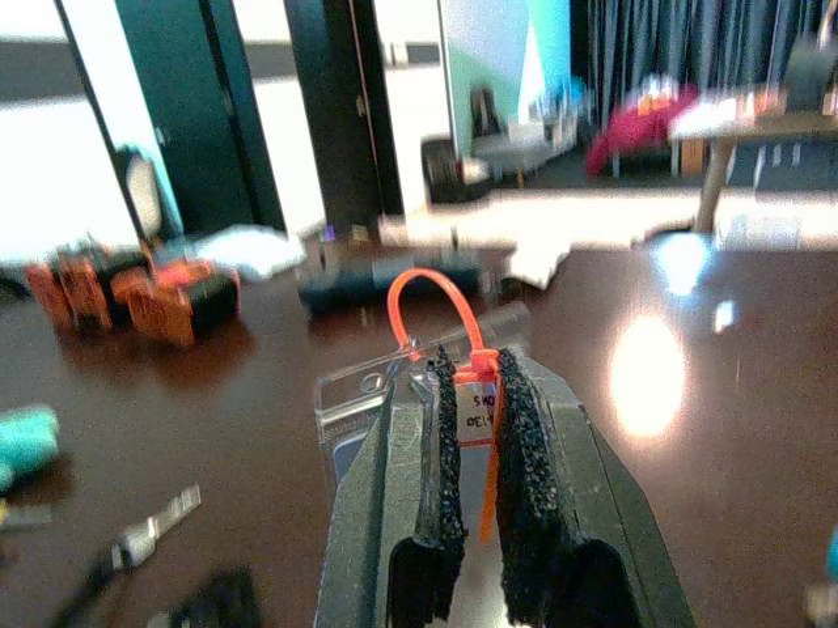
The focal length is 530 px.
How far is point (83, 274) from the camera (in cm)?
57.2
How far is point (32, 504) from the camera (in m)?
0.325
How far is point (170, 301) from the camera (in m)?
0.510
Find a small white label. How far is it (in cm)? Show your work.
Location: (475, 398)
Edges: (475, 383), (475, 445)
Apparent span = 445 − 383 = 62 px
Real span ≈ 1.2 cm
Distance from the camera = focal length × real span ÷ apparent span = 530 × 1.2 ÷ 62 = 10.3 cm
